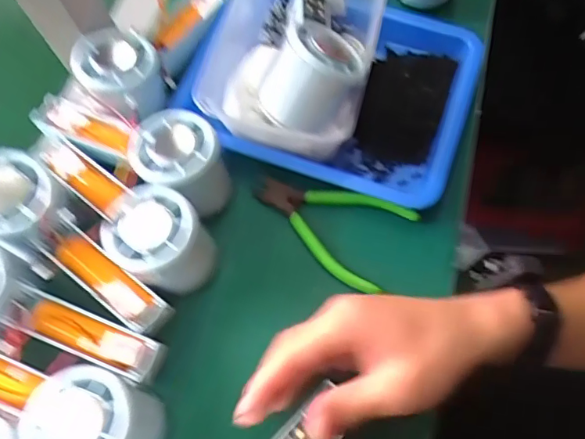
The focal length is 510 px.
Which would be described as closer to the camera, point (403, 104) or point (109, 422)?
point (109, 422)

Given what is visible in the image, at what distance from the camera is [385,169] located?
0.398 m

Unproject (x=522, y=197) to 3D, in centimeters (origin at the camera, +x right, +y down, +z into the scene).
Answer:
(44.7, -4.3, 95.1)

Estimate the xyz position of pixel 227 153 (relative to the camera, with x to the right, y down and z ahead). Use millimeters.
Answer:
(-49, -50, 389)

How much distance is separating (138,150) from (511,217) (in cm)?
80.7

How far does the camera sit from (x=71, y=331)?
0.334m

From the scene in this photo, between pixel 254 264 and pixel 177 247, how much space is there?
8.1cm

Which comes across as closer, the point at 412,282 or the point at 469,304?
the point at 469,304

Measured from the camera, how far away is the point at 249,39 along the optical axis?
0.434 m

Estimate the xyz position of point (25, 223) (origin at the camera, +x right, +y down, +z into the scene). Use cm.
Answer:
(-17.1, 0.3, 34.2)

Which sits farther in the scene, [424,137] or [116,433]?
[424,137]

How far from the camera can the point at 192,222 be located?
0.329 meters

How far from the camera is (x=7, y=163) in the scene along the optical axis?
13.87 inches

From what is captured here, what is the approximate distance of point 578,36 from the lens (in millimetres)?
565

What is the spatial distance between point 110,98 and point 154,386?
20.6cm

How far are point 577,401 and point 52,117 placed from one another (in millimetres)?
477

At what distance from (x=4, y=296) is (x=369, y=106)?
11.51 inches

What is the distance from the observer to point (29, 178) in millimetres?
351

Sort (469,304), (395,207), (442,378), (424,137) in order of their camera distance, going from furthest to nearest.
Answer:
(424,137), (395,207), (469,304), (442,378)

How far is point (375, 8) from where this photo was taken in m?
0.429

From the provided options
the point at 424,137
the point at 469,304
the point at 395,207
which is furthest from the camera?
the point at 424,137

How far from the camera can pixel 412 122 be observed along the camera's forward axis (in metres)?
0.407

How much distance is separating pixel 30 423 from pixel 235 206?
18.8 cm
